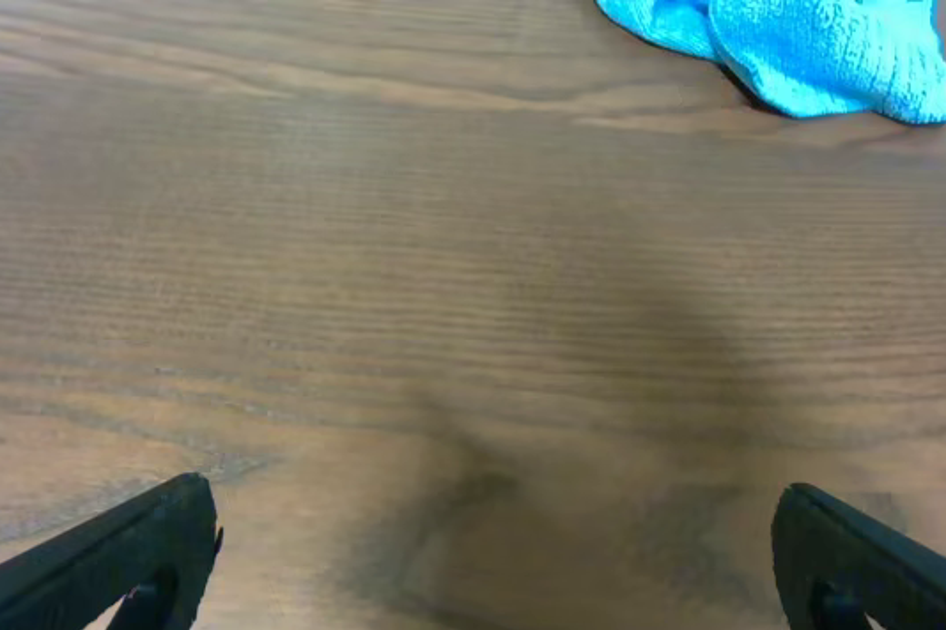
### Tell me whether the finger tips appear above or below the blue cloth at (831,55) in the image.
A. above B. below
B

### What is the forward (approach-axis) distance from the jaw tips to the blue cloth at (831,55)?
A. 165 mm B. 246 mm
B

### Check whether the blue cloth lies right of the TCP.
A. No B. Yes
B

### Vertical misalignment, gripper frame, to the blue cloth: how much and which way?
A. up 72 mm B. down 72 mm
A

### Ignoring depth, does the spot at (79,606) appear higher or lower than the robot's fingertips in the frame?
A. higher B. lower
B

